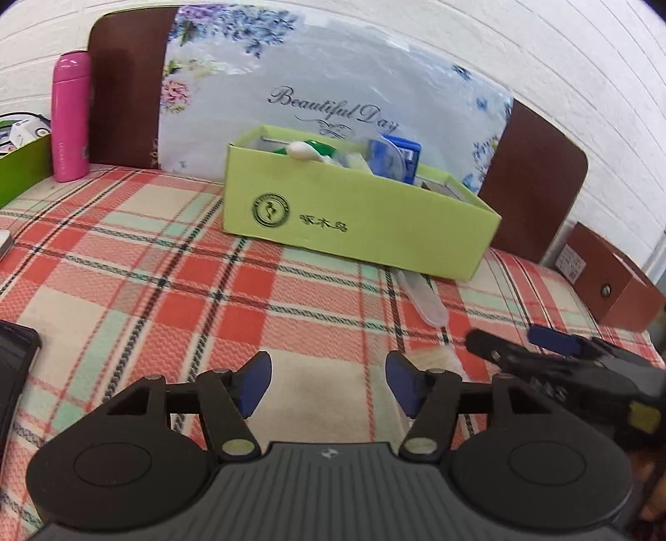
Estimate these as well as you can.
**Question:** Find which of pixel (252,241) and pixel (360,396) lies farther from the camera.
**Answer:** Pixel (252,241)

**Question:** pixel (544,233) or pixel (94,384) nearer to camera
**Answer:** Pixel (94,384)

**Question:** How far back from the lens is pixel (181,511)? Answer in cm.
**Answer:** 3.8 cm

